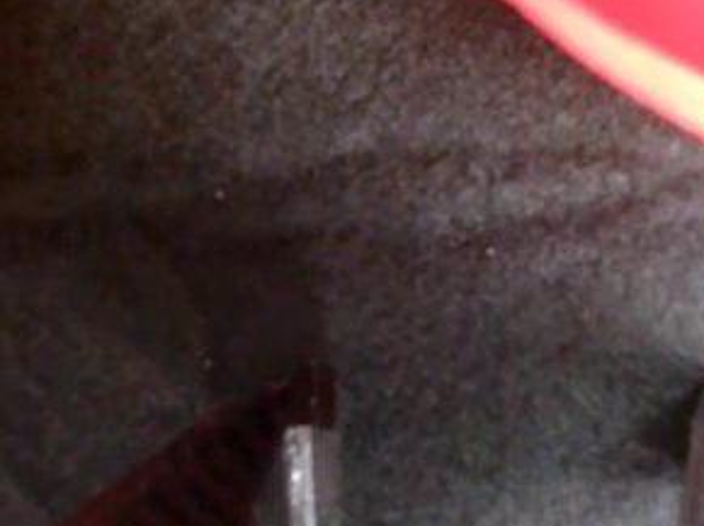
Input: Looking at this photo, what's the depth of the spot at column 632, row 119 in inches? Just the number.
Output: 5.1
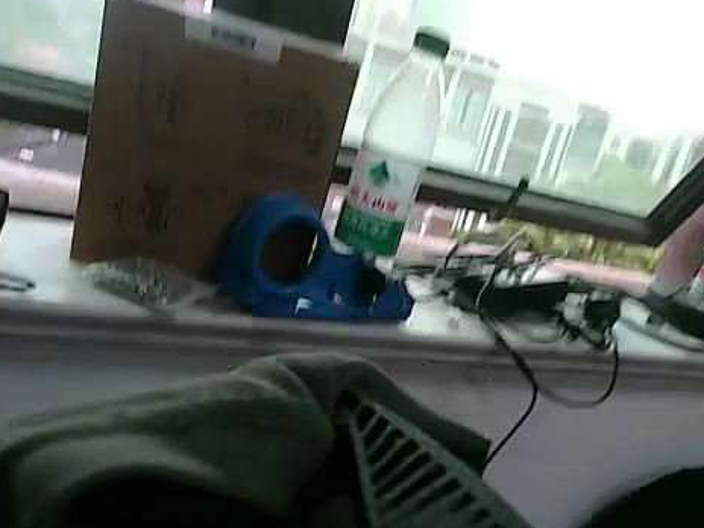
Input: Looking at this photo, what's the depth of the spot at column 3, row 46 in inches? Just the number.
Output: 27.3
